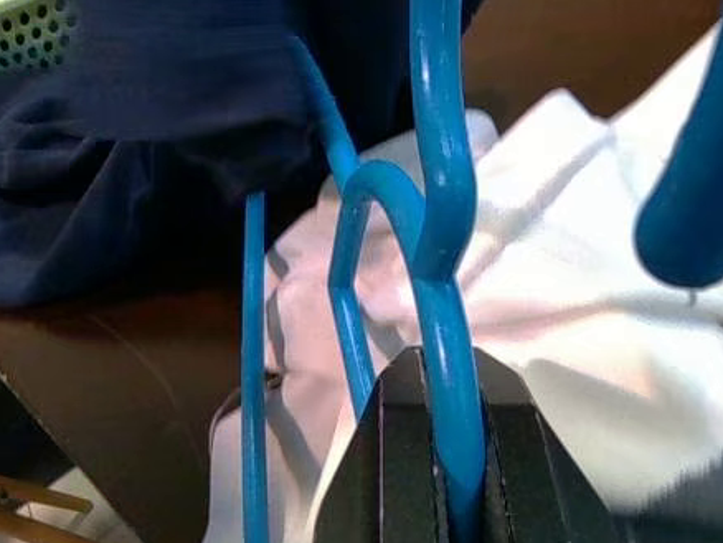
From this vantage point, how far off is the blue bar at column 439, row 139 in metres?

roughly 0.080 meters

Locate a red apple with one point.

not in this picture

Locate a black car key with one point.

no black car key in this image

